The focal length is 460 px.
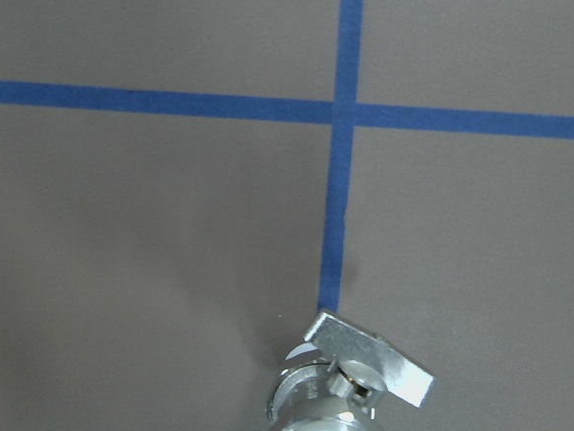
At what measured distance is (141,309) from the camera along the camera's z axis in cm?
21.8

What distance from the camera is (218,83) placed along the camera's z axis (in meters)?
0.200

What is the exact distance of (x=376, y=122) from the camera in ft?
0.662

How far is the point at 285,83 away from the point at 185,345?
0.132m

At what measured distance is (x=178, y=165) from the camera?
0.206 m

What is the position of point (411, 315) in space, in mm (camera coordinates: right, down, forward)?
(59, 47, 217)

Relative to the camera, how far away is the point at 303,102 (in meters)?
0.201

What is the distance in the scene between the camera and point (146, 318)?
0.716 ft

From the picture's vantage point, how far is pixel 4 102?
202 mm

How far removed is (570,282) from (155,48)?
21.8 centimetres

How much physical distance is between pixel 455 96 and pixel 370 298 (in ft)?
0.325

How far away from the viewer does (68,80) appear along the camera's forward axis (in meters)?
0.200

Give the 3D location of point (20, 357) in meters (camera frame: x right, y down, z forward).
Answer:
(-0.129, 0.069, 0.222)

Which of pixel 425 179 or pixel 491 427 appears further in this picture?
pixel 491 427

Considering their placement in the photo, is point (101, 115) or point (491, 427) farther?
point (491, 427)

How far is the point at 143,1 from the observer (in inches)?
7.67

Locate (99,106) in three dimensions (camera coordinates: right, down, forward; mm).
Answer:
(-82, -48, 202)

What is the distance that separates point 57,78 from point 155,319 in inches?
4.62

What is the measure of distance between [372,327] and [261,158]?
9.5 cm

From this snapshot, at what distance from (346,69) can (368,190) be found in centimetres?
5.4

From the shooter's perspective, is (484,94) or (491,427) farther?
(491,427)
